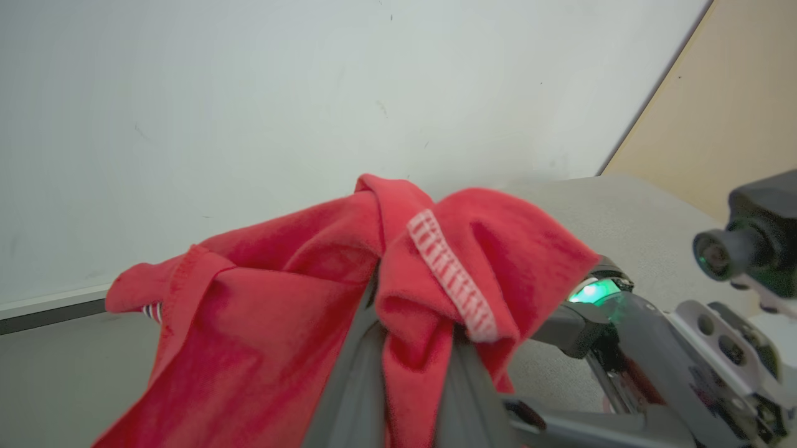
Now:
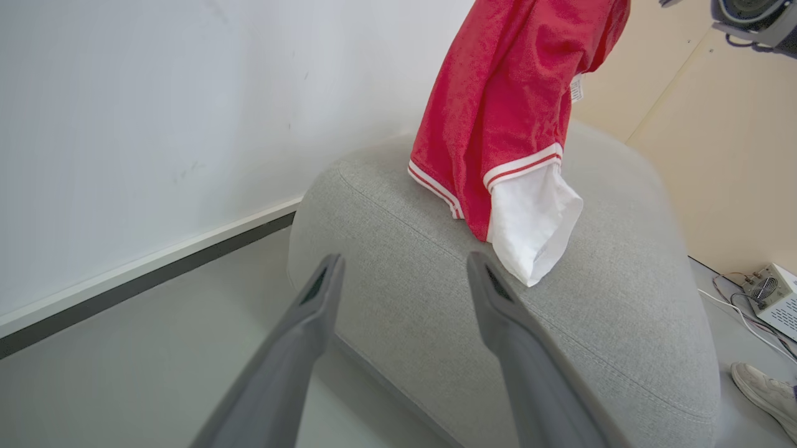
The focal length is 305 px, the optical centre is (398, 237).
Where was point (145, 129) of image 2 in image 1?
[328, 174]
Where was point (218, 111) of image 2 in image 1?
[368, 167]
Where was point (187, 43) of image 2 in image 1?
[361, 129]
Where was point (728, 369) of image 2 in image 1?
out of view
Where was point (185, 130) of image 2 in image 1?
[347, 176]
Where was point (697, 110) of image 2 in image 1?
out of view
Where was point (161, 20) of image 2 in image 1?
[351, 118]
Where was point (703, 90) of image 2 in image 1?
out of view
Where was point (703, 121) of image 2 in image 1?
out of view
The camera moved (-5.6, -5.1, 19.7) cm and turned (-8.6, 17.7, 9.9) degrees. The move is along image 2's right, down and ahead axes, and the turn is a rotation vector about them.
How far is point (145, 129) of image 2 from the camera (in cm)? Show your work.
Same point in image 1: (328, 174)
Lens distortion: too large to triangulate
Estimated depth: about 39.7 cm
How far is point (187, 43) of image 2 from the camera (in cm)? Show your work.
Same point in image 1: (361, 129)
Lens distortion: too large to triangulate
Estimated depth: about 37.9 cm
